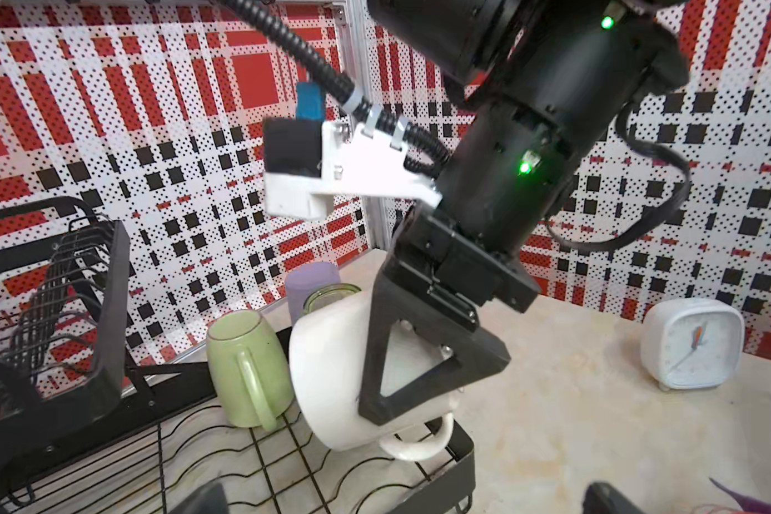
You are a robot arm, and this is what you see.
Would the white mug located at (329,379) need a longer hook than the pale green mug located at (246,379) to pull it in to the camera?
No
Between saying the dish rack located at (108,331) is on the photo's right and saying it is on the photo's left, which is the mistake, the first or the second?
The first
